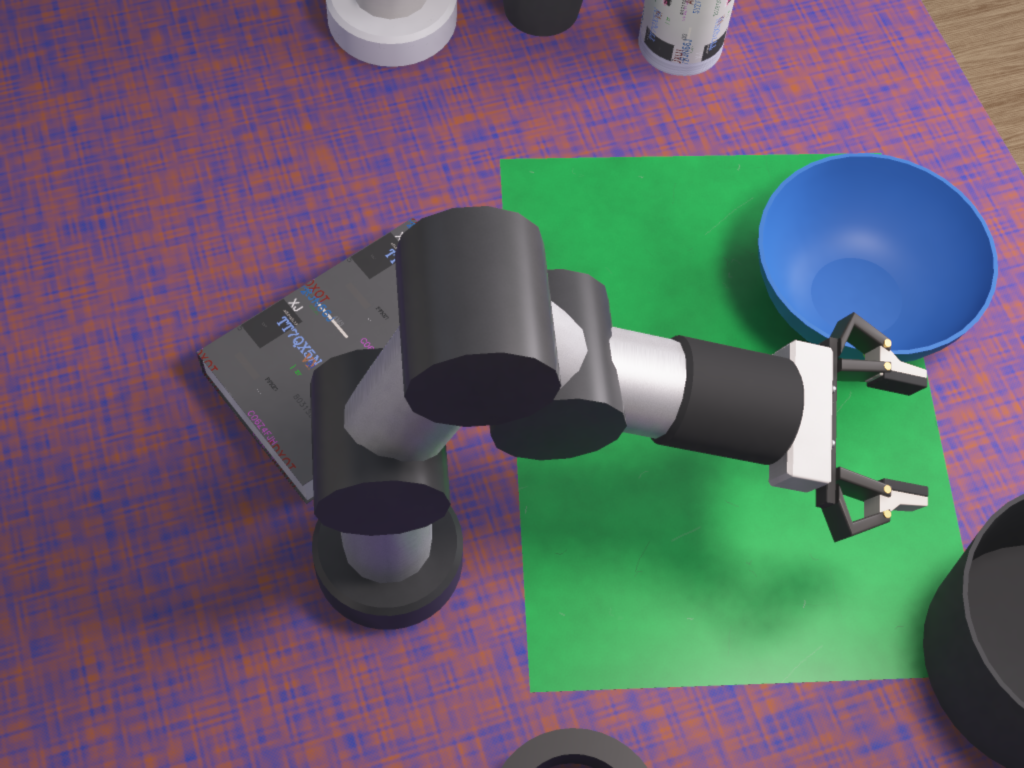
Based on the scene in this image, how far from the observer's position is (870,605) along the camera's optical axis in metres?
1.005

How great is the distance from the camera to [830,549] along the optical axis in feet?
3.356

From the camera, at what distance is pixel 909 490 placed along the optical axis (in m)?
0.887

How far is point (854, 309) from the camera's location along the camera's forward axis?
1111mm

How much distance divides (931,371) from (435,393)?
513 mm

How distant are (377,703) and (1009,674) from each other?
1.361ft

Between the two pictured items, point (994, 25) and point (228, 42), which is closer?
point (228, 42)

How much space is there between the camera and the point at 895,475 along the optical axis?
3.450 feet

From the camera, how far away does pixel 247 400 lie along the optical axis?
102.4 cm

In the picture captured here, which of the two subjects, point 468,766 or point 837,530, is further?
point 468,766

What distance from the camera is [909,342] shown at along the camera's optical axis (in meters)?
1.088

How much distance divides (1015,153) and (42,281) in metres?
1.594

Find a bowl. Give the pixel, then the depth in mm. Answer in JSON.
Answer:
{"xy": [877, 253], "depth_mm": 1134}

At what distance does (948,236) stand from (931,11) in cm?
137.5

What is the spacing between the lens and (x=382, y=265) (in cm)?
108.1

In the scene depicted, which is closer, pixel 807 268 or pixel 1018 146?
pixel 807 268

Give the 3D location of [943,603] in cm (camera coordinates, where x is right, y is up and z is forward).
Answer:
(27.6, -14.1, 95.5)

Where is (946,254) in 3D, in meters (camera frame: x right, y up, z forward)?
(0.323, 0.096, 1.109)
